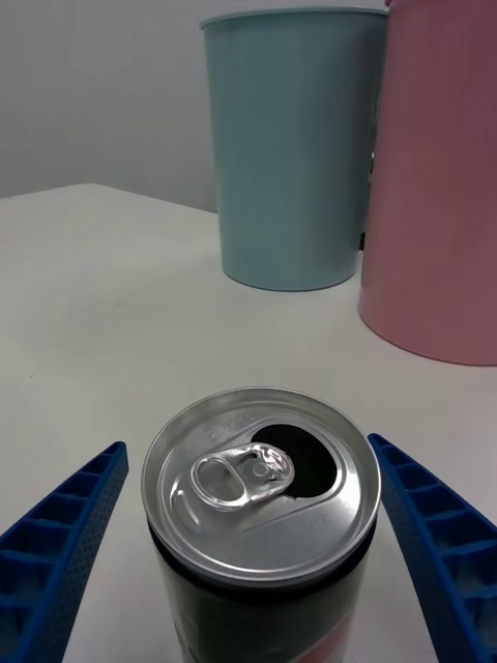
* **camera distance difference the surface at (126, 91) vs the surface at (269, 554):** 129.6 cm.
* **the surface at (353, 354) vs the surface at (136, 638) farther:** The surface at (353, 354).
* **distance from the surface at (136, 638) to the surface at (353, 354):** 22.2 cm.
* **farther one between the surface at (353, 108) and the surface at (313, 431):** The surface at (353, 108).
